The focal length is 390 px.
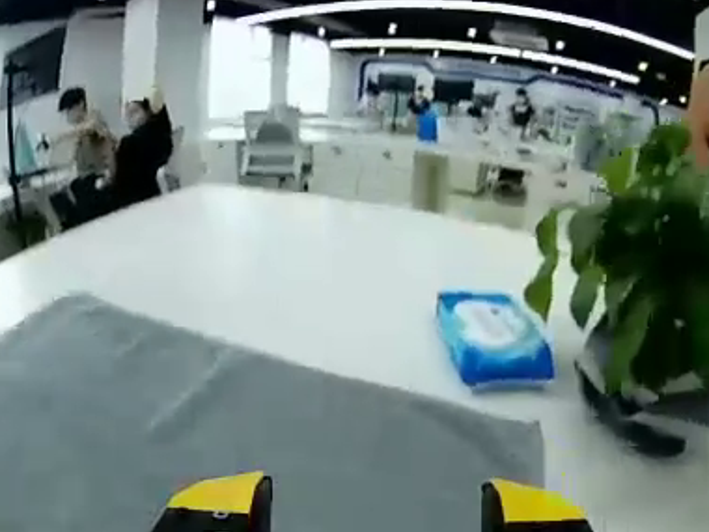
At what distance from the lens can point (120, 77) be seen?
368.1cm

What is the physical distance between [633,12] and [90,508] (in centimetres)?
522.0

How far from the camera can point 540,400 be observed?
363 millimetres

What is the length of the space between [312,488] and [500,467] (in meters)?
0.159

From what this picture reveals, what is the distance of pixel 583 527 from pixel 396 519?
0.724 ft

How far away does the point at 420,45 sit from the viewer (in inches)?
200.59

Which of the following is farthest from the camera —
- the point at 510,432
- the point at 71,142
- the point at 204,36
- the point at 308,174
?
the point at 204,36

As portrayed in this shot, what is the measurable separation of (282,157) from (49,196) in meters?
1.697

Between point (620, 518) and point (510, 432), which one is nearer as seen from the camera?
point (620, 518)

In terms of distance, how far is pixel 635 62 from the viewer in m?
4.018

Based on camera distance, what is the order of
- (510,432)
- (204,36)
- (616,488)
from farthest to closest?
(204,36), (510,432), (616,488)

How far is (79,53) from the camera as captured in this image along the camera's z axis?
10.138ft

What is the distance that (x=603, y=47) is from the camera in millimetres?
4071

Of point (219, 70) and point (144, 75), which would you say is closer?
point (144, 75)

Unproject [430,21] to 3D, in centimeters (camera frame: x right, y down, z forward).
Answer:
(102.8, -351.9, 478.8)

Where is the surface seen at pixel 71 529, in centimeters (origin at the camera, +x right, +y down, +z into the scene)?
(-22.4, 19.6, 19.4)

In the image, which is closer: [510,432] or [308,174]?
[510,432]

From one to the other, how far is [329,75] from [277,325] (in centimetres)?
585.1

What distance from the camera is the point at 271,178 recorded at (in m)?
2.979

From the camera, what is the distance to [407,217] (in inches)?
37.56

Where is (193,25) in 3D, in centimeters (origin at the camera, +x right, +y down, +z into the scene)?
(-182.5, -274.4, 358.3)

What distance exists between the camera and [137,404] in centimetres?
33.6

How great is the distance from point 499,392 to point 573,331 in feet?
0.649
